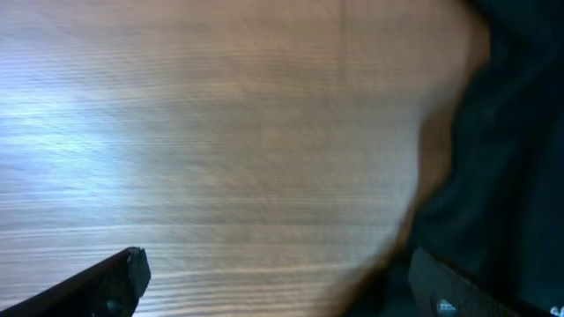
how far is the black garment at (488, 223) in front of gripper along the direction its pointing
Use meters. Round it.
0.09 meters along the approach axis.
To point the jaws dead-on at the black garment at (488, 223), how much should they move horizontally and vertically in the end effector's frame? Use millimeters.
Move 146 millimeters right and 53 millimeters down.
